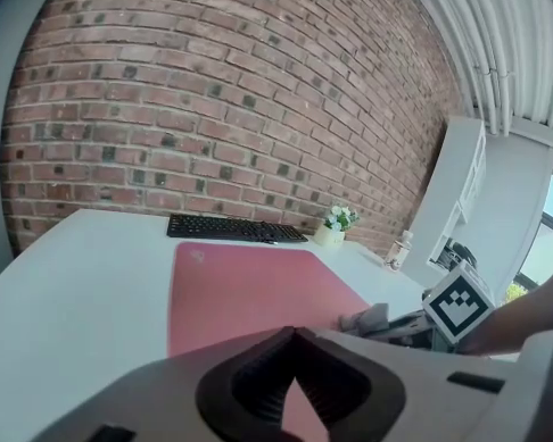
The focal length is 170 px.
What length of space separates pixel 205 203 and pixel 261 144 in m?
0.267

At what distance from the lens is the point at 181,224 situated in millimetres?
437

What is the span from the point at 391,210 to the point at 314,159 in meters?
0.741

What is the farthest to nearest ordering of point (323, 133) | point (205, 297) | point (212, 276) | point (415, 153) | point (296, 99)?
point (415, 153), point (323, 133), point (296, 99), point (212, 276), point (205, 297)

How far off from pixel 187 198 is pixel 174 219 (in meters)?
0.100

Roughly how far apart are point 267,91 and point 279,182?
1.022 ft

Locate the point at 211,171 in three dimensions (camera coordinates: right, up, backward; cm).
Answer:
(-20.5, 15.9, -52.6)

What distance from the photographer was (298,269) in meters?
0.417

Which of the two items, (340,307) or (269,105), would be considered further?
(269,105)

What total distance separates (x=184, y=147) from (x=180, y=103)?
0.126m

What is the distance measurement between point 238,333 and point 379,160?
3.183ft

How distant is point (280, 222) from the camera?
0.699 metres

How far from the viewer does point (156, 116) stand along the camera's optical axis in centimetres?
40.5

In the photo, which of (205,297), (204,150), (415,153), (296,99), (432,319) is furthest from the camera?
(415,153)

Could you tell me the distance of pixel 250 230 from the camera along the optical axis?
53.5 cm

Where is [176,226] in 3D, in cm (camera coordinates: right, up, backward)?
(-25.9, -1.0, -41.9)

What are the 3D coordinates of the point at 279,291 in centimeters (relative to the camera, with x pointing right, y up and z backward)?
(0.4, -13.7, -31.5)

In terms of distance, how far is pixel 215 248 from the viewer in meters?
0.406

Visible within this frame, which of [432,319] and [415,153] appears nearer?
[432,319]

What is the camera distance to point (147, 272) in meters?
0.257

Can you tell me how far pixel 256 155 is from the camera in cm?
56.6

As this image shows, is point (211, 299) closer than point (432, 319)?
No

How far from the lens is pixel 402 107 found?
2.388 feet
